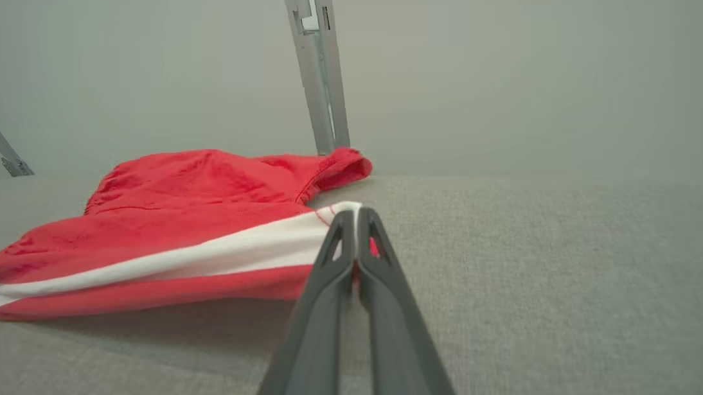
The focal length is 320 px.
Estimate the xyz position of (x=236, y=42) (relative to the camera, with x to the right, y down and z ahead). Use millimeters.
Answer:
(-211, -283, 568)

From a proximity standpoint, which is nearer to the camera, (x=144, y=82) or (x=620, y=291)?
(x=620, y=291)

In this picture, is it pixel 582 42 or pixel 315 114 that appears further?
pixel 315 114

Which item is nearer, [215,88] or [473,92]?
[473,92]

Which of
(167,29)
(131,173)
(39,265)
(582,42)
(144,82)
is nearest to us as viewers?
(39,265)

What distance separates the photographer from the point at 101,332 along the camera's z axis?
205 millimetres

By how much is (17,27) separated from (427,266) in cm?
98.0

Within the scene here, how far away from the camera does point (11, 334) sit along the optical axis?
8.21 inches

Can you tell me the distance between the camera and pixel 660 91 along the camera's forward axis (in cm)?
47.7

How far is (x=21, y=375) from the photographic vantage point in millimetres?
183

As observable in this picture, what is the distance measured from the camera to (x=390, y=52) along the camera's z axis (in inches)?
21.06

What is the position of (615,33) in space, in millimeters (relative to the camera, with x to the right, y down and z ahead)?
(383, -238, 450)

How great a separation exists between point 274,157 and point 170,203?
0.11m

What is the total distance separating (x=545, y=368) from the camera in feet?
0.54

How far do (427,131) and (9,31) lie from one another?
37.05 inches

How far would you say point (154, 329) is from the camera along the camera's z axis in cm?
20.3

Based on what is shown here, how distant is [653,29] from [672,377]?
0.51 m

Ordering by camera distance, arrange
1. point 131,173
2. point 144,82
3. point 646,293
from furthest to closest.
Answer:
point 144,82, point 131,173, point 646,293

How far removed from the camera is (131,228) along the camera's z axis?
0.26 m

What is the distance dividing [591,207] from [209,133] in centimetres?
69.4

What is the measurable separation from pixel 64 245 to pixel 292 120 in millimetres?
455

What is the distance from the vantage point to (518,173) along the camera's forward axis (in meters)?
0.61

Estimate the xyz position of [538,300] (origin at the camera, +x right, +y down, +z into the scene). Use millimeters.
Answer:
(115, 64, 197)
